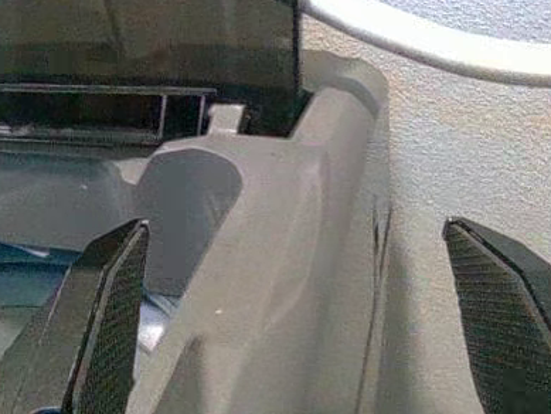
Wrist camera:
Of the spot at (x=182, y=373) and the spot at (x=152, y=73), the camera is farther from the spot at (x=152, y=73).
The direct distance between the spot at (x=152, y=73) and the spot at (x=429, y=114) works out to 23.2 cm.
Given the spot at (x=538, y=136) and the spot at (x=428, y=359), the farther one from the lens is the spot at (x=428, y=359).
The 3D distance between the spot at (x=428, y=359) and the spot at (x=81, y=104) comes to 39.2 cm.
